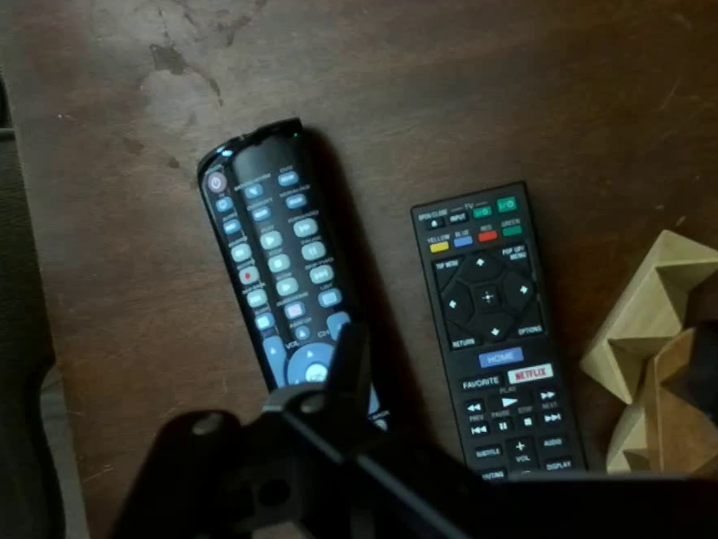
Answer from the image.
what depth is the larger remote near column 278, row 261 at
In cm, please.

23.3cm

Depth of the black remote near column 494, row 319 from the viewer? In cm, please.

22.0cm

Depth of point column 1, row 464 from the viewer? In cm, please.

32.7cm

